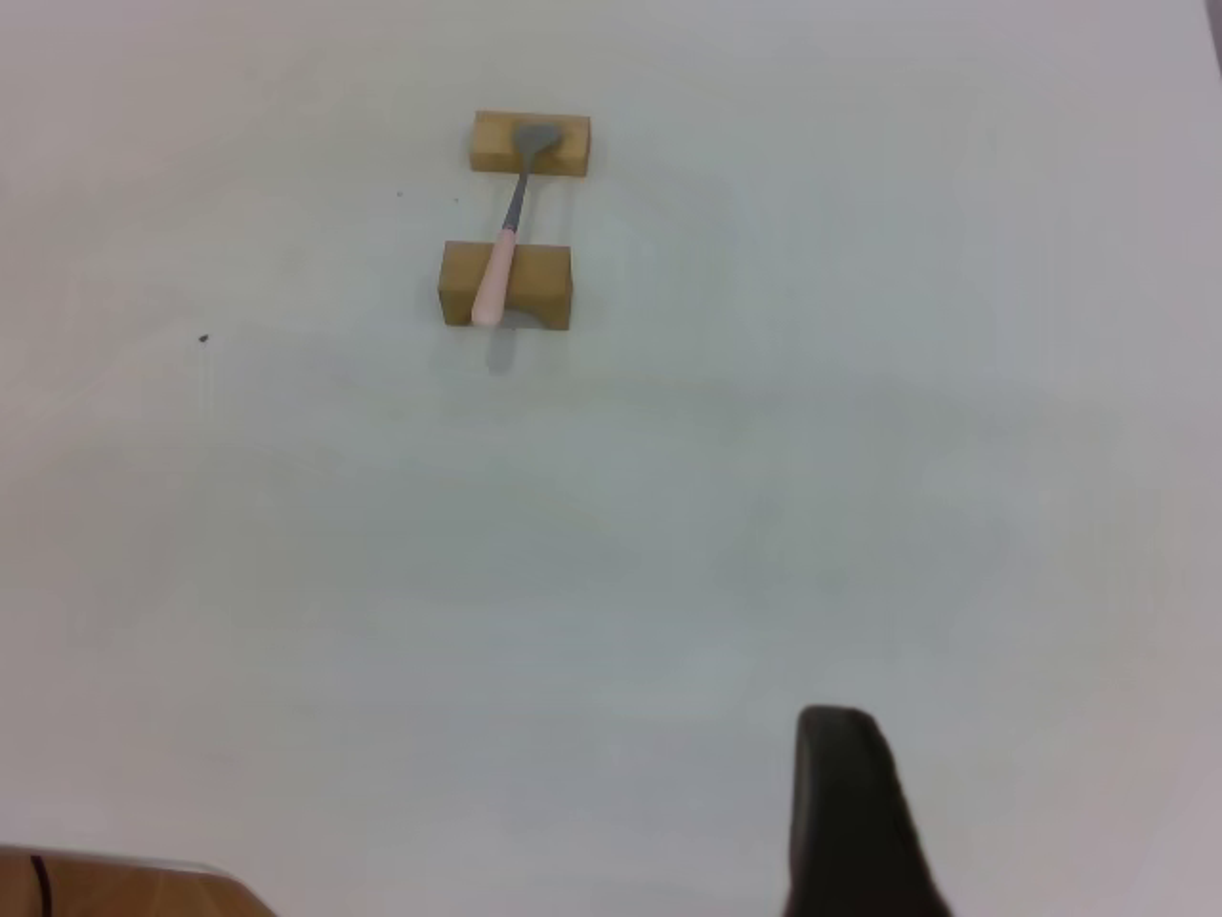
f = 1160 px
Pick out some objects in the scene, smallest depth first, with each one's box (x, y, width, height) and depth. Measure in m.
- pink handled spatula: [472, 124, 89, 203]; 0.528 m
- brown wooden block: [439, 241, 134, 90]; 0.543 m
- brown wooden block: [470, 111, 122, 67]; 0.608 m

